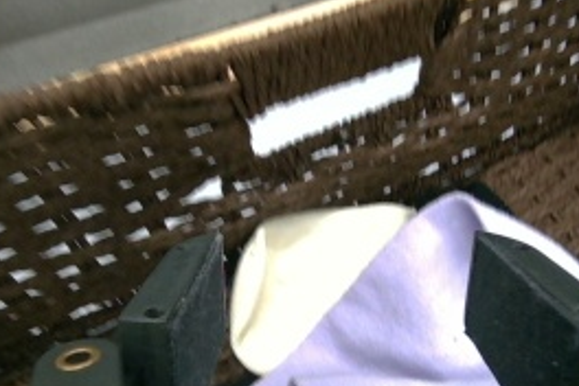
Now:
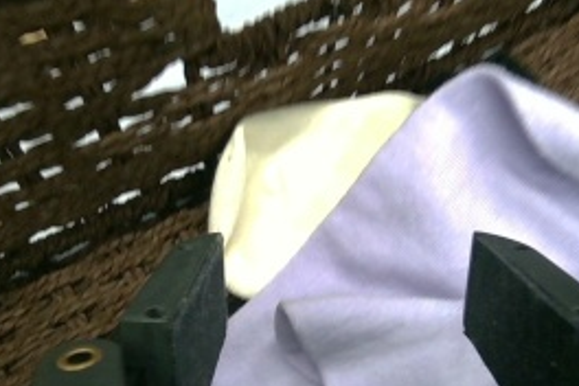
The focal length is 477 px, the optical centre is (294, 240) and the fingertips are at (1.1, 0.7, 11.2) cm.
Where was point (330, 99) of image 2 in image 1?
[336, 207]
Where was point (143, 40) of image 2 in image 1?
[194, 162]
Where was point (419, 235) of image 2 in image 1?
[409, 326]
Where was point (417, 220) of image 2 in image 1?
[407, 313]
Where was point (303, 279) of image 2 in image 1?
[310, 360]
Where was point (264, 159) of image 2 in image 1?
[278, 253]
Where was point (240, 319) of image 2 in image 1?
out of view
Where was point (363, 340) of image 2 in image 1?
out of view
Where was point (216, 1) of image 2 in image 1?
[251, 135]
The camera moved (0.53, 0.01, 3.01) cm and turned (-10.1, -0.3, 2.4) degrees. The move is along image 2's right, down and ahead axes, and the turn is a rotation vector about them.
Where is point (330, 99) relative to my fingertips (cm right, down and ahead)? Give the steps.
Match in image 1: (336, 207)
Lens distortion: small
Without the rotation = (336, 207) rotated by (10.1, 0.3, -2.4) degrees = (337, 119)
Shift in y = 119 − 99 = 20 px
Pixels from centre = 119 − 240 = -121 px
Depth = (focal length × move down − pixels from centre × move ahead) / shift = (477 × 0.01 − (-121) × 3.01) / 20 = (4.77 − (-364.21)) / 20 = 368.98 / 20 = 18.4 cm
Right of the camera = (x − centre x) × depth / focal length = (330 − 294) × 18.4 / 477 = 1.4 cm
Down from the camera = (y − centre y) × depth / focal length = (99 − 240) × 18.4 / 477 = -5.4 cm
Offset = (right, down, depth) − fingertips = (1.4, -5.4, 18.4) − (1.1, 0.7, 11.2) = (0.3, -6.1, 7.2) cm
Between the fingers? no
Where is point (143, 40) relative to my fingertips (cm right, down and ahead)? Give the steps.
Match in image 1: (194, 162)
Lens distortion: small
Without the rotation = (194, 162) rotated by (10.1, 0.3, -2.4) degrees = (187, 77)
Shift in x = 187 − 143 = 44 px
Pixels from centre = 187 − 294 = -107 px
Depth = (focal length × move right − pixels from centre × move ahead) / shift = (477 × 0.53 − (-107) × 3.01) / 44 = (252.81 − (-322.07)) / 44 = 574.88 / 44 = 13.1 cm
Right of the camera = (x − centre x) × depth / focal length = (143 − 294) × 13.1 / 477 = -4.1 cm
Down from the camera = (y − centre y) × depth / focal length = (40 − 240) × 13.1 / 477 = -5.5 cm
Offset = (right, down, depth) − fingertips = (-4.1, -5.5, 13.1) − (1.1, 0.7, 11.2) = (-5.2, -6.2, 1.9) cm
Between the fingers? no
